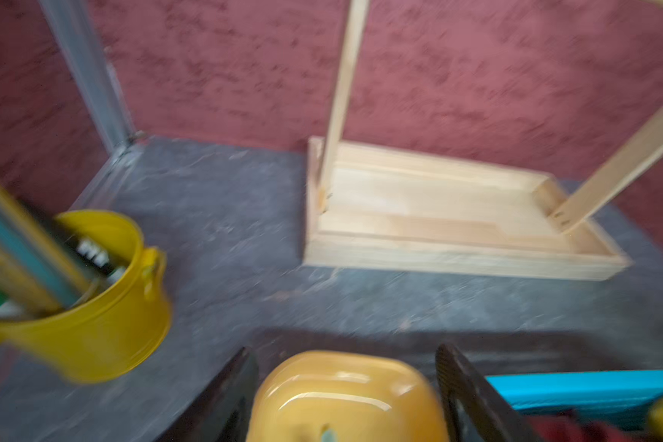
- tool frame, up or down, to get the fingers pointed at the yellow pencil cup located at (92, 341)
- down
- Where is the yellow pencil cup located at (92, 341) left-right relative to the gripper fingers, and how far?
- left by 7.7 in
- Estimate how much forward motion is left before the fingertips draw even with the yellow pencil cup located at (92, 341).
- 2.8 in
